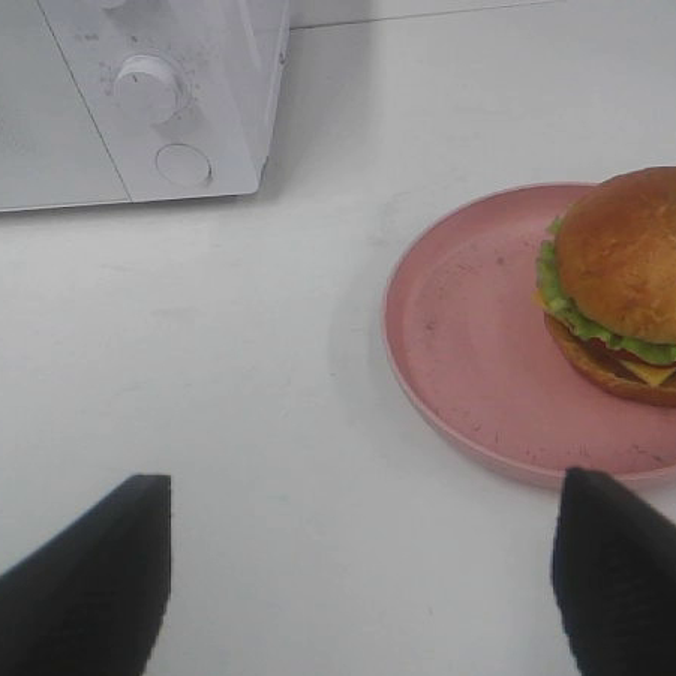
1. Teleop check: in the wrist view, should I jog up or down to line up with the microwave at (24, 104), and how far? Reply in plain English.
Move 38 mm up.
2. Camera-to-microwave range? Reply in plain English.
The microwave sits about 469 mm away.
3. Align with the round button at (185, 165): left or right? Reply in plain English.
Left, judging by the image.
